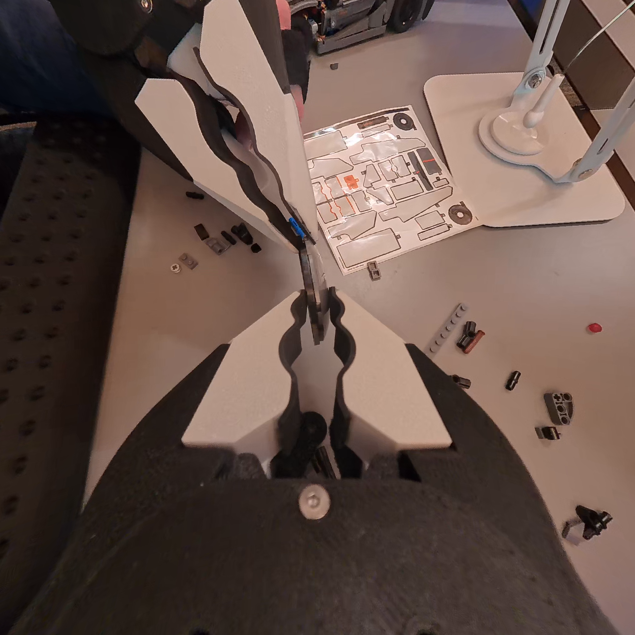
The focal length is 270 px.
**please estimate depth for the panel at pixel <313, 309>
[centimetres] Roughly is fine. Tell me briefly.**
The z-distance from the camera to the panel at pixel <313, 309> is 13 centimeters.

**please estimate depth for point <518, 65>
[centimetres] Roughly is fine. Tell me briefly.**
The z-distance from the camera to point <518, 65> is 35 centimeters.

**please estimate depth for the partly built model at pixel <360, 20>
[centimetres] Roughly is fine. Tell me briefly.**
The z-distance from the camera to the partly built model at pixel <360, 20> is 33 centimeters.

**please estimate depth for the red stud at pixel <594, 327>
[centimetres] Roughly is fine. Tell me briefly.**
The z-distance from the camera to the red stud at pixel <594, 327> is 22 centimeters.

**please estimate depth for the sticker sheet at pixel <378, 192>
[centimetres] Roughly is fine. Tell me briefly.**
The z-distance from the camera to the sticker sheet at pixel <378, 192> is 27 centimeters.

